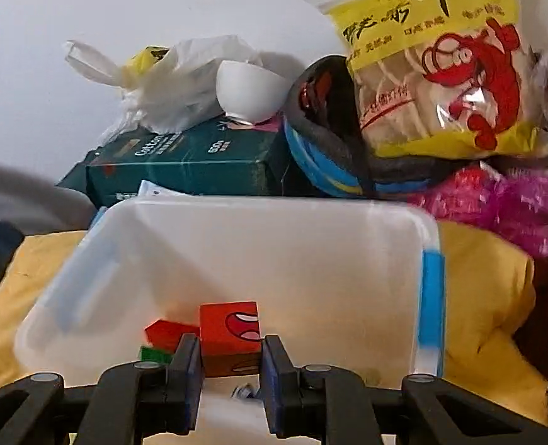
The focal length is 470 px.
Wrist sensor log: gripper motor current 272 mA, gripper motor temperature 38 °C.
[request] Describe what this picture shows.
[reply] A dark gripper holds a red block in front of an open white plastic bin, with a cup, a dark green box, a yellow and red bag and other clutter behind it.
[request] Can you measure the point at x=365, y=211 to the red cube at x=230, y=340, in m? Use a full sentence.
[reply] The point at x=365, y=211 and the red cube at x=230, y=340 sit about 0.234 meters from each other.
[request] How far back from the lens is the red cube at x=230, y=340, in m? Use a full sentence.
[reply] The depth at the red cube at x=230, y=340 is 0.136 meters.
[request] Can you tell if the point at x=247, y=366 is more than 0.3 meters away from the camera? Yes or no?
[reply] No.
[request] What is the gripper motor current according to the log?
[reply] The gripper motor current is 272 mA.
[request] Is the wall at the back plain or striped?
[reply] Plain
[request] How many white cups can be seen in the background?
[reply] There is one white cup.
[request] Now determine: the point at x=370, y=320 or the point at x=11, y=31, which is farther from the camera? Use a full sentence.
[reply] Of the point at x=370, y=320 and the point at x=11, y=31, the more distant from the viewpoint is the point at x=11, y=31.
